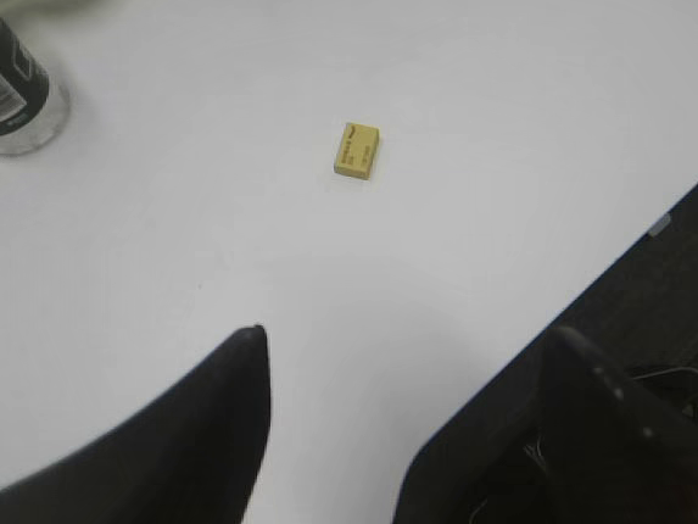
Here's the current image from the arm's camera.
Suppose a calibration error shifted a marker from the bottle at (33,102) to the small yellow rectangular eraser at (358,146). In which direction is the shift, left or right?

Right

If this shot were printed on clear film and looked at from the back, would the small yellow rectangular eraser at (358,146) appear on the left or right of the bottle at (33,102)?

Left

